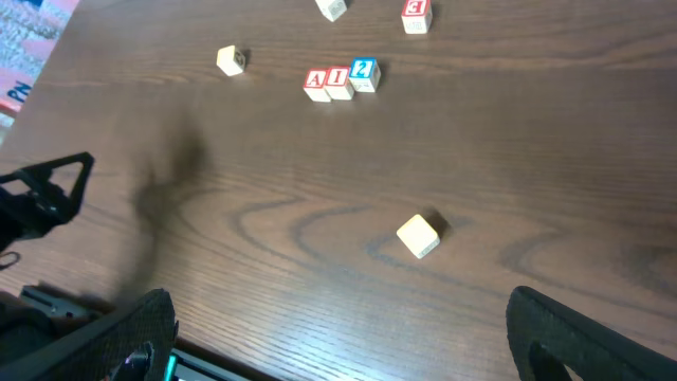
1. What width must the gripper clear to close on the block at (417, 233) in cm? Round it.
It measures about 4 centimetres.
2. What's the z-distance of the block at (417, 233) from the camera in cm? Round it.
Roughly 34 centimetres.
